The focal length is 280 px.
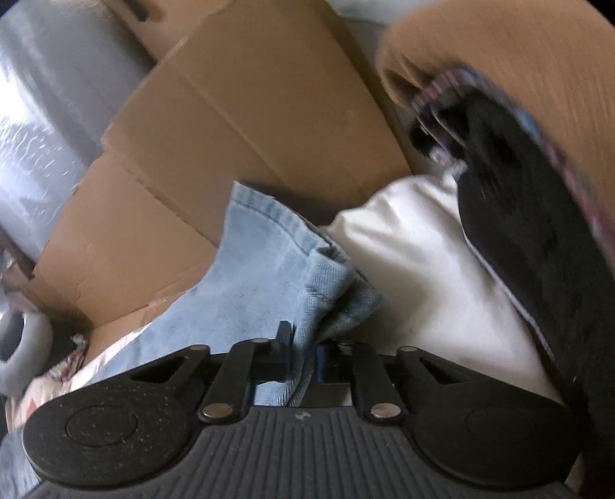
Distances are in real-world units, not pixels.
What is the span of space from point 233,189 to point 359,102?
0.14 m

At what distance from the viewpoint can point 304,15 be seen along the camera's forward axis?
0.14 metres

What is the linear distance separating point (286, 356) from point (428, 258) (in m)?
0.10

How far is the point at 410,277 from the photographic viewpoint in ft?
0.51

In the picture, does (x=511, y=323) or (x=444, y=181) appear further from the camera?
(x=444, y=181)

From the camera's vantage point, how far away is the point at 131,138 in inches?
8.27

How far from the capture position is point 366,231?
20.2 centimetres

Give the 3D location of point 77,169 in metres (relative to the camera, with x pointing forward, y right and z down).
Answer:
(0.330, -0.362, -0.145)

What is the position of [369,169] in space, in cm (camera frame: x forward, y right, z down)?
(23.5, 5.8, -7.9)

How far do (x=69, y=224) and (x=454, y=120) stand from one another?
0.49m

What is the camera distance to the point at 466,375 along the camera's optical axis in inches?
2.57

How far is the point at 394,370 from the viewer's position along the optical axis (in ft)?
0.26

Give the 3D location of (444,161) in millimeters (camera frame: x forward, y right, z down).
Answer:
(146, 84, -58)

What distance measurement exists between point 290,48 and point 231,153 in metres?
0.10

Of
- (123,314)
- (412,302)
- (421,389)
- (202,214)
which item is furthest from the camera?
(123,314)

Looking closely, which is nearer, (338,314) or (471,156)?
(471,156)

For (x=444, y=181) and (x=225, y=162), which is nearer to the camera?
(x=444, y=181)

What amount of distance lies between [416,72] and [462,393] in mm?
100

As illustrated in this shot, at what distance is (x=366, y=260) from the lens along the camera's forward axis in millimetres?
184

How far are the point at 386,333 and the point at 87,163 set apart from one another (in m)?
0.47

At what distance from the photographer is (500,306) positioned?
106 millimetres

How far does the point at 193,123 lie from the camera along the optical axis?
20.5 centimetres

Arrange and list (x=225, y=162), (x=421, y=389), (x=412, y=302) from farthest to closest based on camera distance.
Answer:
(x=225, y=162)
(x=412, y=302)
(x=421, y=389)
